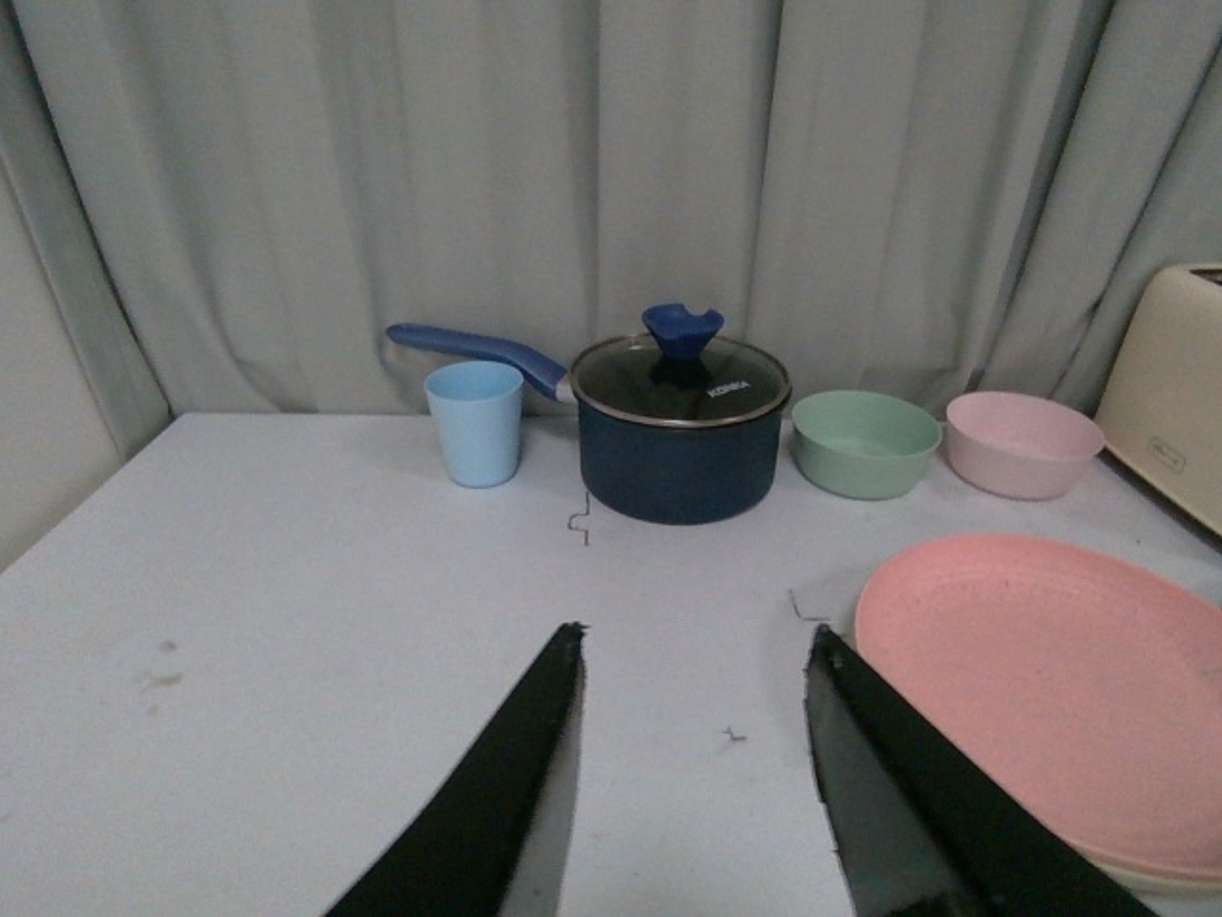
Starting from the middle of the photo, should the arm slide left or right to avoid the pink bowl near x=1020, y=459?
left
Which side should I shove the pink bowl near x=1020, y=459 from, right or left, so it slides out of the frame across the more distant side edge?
right
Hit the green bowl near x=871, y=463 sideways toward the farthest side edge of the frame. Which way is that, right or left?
left
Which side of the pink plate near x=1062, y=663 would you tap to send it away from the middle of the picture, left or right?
left
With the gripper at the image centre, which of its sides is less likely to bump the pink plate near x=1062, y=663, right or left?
left
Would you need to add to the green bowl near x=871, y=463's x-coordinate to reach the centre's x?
no
